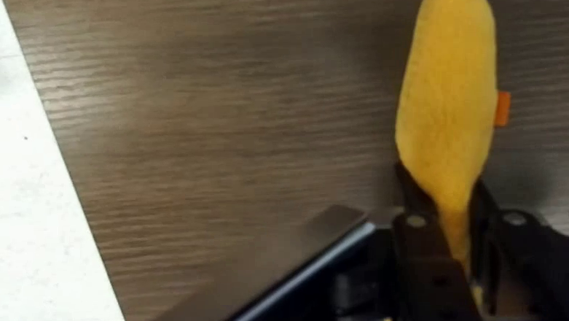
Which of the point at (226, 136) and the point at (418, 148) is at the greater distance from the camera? The point at (226, 136)
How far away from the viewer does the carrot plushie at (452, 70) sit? 13.5 cm
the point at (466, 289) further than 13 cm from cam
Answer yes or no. No
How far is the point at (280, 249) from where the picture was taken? 11.7 cm
